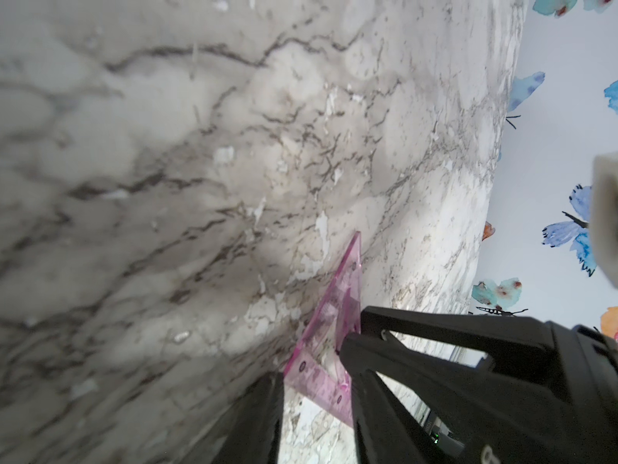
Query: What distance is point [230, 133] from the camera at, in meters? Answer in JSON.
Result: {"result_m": 0.067}
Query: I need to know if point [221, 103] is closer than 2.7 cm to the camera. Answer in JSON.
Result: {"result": false}
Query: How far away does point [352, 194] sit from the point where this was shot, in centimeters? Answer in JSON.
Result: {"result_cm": 11.6}
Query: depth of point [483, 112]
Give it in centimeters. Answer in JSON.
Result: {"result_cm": 29.1}
